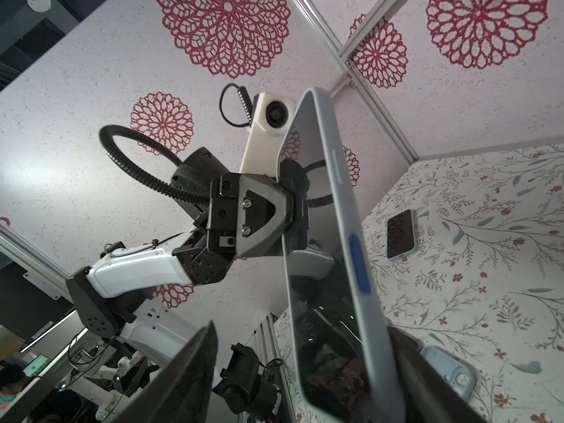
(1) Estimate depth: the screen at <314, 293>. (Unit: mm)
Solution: Estimated at 126 mm.
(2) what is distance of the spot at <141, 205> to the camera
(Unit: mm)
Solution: 732 mm or so.
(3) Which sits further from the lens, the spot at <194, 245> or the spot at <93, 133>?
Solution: The spot at <93, 133> is deeper.
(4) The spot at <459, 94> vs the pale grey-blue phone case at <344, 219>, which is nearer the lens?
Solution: The pale grey-blue phone case at <344, 219> is the nearer one.
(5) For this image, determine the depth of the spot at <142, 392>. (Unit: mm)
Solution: The depth is 66 mm.
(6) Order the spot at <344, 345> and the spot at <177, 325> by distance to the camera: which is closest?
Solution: The spot at <344, 345>, I think.
